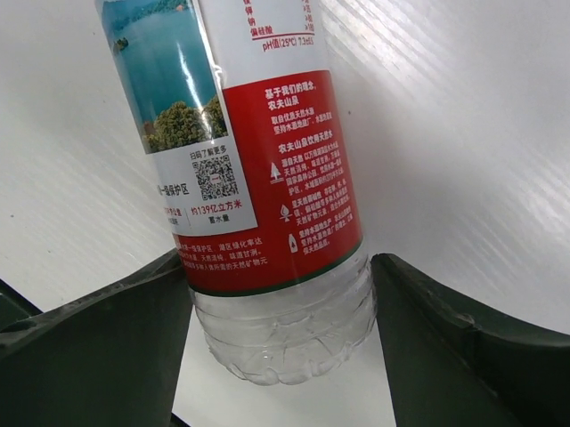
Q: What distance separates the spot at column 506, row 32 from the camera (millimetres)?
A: 134 millimetres
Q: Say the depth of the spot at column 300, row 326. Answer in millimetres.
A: 113 millimetres
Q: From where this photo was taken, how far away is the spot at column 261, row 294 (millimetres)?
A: 108 millimetres
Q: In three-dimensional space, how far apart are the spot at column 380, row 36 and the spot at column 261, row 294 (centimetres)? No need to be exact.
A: 10 centimetres
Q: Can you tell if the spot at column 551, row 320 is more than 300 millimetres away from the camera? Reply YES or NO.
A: NO
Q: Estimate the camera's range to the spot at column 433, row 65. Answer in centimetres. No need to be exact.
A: 14 centimetres
